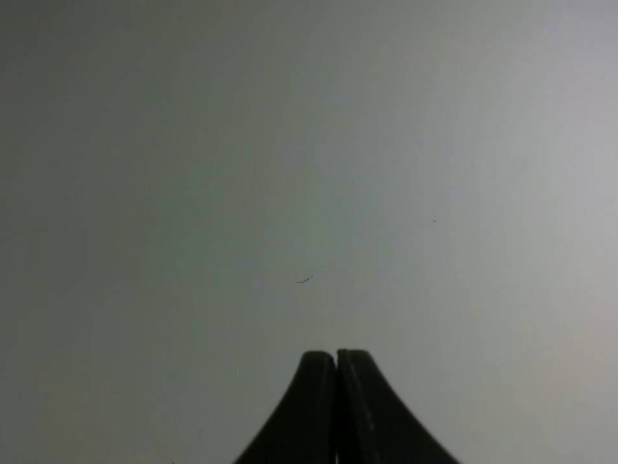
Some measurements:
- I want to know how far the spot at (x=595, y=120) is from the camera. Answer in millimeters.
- around 409 mm
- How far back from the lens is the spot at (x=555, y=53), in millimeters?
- around 416 mm
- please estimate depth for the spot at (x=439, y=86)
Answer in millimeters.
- around 394 mm
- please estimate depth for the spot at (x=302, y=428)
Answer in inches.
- around 3.2 in
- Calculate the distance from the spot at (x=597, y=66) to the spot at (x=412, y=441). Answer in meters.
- around 0.417 m
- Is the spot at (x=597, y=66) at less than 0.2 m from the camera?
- nope
